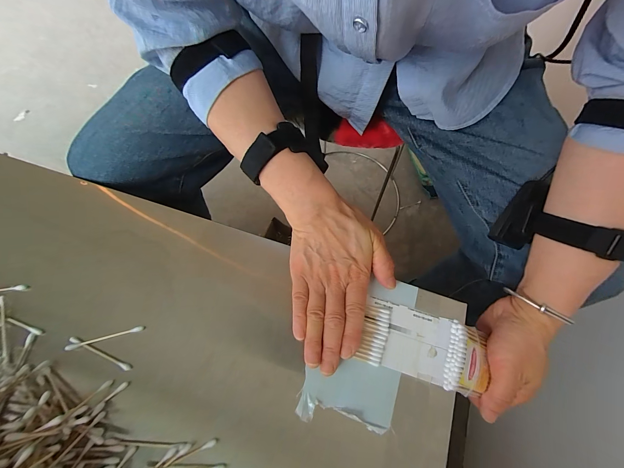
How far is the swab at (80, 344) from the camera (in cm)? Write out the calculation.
Edge pixels: (68, 343), (132, 366)
Actual span ≈ 6.7 cm
Span in pixels = √((132 − 68)² + (366 − 343)²) = 68 px
Focal length ≈ 280 px
Depth = focal length × actual span / span in pixels = 280 × 6.7 / 68 = 27.6 cm
